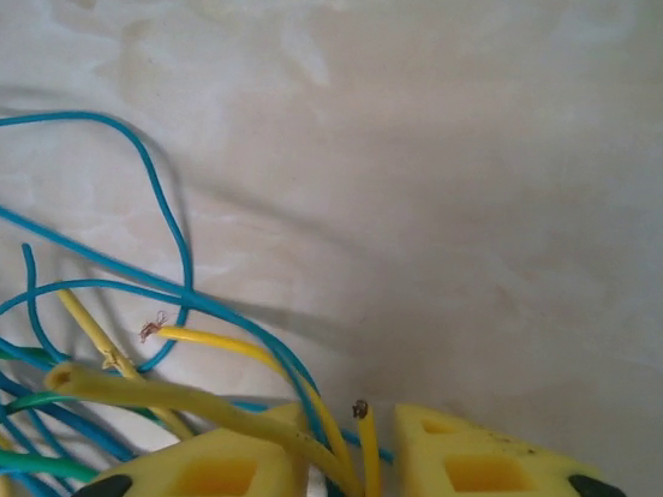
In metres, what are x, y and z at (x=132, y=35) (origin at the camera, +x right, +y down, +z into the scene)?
(-0.051, -0.055, 0.123)

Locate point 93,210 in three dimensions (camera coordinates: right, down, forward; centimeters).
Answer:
(-6.2, -1.0, 12.4)

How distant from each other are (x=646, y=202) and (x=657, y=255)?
0.011 metres

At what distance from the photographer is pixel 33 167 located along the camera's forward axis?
0.129 metres

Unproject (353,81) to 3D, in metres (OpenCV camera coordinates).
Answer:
(0.005, -0.038, 0.108)

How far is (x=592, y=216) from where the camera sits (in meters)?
0.094

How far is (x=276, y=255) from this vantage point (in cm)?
11.1

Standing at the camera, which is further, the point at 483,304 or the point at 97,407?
the point at 97,407

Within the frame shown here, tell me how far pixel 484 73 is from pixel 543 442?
78mm

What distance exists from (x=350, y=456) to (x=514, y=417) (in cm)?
3.5

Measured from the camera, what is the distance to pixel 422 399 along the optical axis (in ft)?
0.331

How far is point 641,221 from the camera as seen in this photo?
0.092 m

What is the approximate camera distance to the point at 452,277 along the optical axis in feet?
0.330

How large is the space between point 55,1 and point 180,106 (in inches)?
1.97

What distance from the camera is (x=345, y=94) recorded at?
10.8cm

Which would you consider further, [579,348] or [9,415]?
[9,415]

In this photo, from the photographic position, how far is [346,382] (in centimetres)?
10.5

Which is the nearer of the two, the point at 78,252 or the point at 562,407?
the point at 562,407

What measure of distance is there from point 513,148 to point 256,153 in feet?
0.191

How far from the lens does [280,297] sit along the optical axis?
0.110 m

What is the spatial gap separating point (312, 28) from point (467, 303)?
7.3cm
